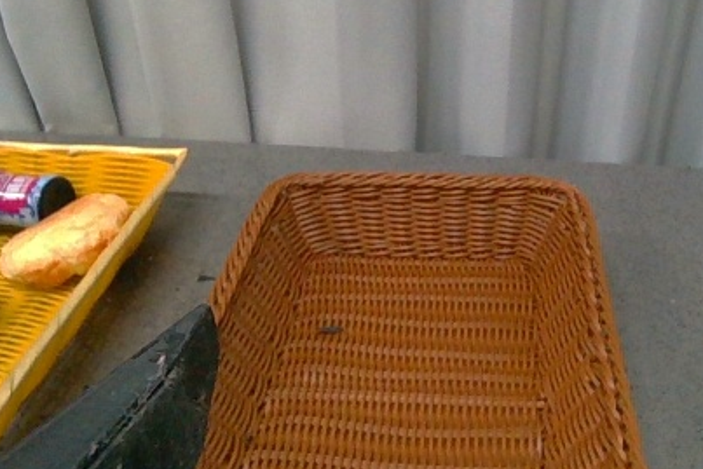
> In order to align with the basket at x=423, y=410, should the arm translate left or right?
Left.
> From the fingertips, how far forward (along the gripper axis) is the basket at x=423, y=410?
20.6 centimeters.
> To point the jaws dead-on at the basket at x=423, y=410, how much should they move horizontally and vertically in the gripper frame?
1.5 centimeters left; 25.9 centimeters down.
